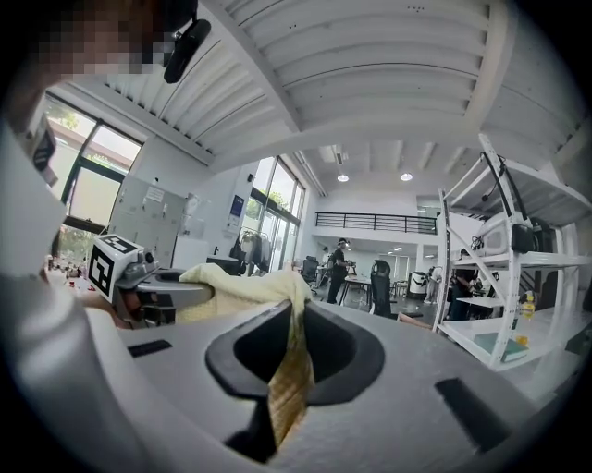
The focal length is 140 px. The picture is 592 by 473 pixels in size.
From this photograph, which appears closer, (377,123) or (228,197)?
(377,123)

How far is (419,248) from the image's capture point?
206.09 inches

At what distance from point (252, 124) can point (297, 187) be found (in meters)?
4.889

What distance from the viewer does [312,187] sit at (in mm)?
6885

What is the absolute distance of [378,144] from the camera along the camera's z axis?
460.7 cm

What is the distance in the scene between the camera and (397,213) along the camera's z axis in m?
5.939

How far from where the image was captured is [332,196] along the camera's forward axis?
7.387 metres

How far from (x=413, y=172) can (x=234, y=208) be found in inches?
320.45

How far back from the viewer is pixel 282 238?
18.393 feet

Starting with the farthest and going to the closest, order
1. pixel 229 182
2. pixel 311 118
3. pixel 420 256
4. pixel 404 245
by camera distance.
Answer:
pixel 404 245 > pixel 420 256 > pixel 229 182 > pixel 311 118

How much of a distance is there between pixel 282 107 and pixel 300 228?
5.503 m

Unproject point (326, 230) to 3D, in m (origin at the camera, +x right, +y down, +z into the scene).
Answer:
(1.534, -0.031, 7.327)

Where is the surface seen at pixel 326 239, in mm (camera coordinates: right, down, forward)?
(1539, 468, 7340)

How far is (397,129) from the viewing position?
3.243 ft

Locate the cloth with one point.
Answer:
(288, 364)

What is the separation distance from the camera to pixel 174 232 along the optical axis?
1563mm

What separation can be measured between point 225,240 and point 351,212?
6.094 meters

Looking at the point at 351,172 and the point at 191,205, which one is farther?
the point at 351,172
